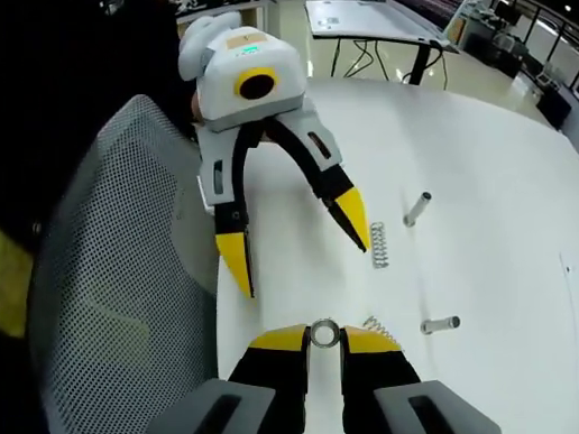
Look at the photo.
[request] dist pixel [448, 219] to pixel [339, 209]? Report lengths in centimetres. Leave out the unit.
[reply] 19.8
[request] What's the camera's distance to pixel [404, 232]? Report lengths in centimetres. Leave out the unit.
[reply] 26.2
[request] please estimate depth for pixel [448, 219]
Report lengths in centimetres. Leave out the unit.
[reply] 26.6
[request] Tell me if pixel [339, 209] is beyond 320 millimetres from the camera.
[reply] no
